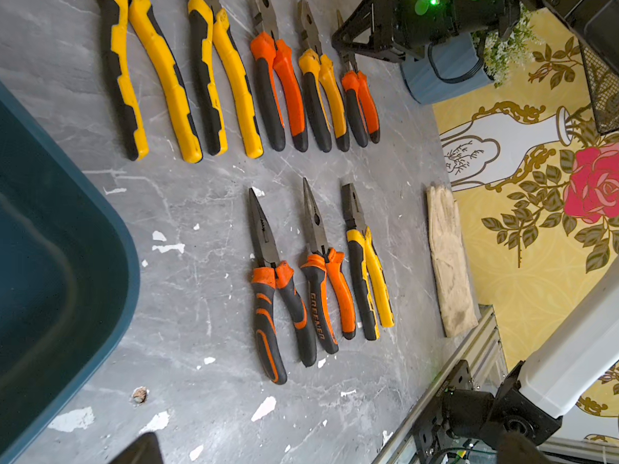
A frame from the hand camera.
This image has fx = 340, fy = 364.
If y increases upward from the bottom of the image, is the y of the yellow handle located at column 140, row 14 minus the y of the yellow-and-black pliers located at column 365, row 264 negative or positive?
Positive.

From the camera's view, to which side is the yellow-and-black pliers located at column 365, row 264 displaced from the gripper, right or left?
Right.

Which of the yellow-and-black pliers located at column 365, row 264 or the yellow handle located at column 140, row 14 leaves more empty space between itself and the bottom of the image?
The yellow handle.

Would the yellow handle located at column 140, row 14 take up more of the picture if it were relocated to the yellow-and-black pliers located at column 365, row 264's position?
No.

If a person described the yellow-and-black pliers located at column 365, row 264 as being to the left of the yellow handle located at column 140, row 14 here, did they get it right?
No.

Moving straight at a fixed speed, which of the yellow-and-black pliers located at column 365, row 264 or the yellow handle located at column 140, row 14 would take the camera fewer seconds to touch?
The yellow handle.

